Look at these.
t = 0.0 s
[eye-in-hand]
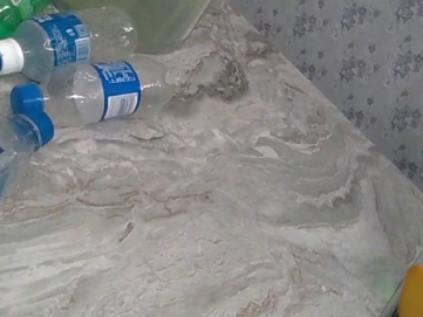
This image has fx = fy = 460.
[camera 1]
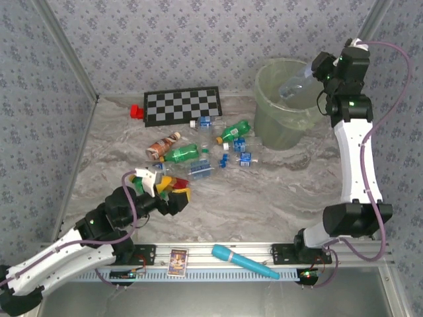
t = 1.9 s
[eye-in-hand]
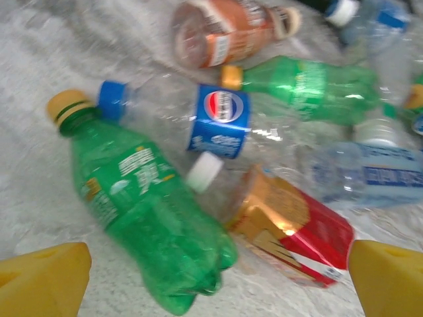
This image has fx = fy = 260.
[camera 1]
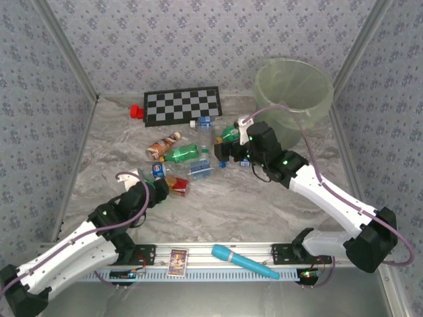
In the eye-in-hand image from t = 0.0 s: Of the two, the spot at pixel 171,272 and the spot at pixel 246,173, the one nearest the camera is the spot at pixel 171,272.
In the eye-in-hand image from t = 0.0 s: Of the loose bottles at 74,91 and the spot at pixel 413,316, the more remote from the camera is the loose bottles at 74,91.
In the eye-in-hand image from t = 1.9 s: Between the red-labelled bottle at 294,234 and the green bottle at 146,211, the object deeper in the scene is the red-labelled bottle.
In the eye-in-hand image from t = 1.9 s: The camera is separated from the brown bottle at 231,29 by 22 centimetres.
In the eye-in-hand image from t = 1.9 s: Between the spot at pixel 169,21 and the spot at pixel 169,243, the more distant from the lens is the spot at pixel 169,21.
